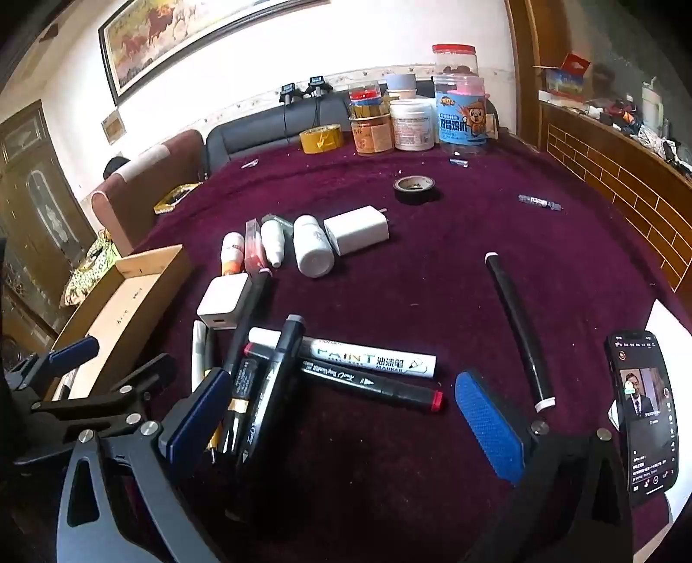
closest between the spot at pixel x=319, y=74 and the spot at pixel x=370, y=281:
the spot at pixel x=370, y=281
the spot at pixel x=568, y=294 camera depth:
179 mm
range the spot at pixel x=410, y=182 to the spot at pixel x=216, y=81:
1908 mm
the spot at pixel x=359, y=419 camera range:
154 mm
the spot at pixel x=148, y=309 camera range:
232 mm
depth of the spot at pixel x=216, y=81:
1277 mm
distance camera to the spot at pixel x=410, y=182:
347 mm
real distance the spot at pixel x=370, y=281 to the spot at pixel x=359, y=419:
125 mm
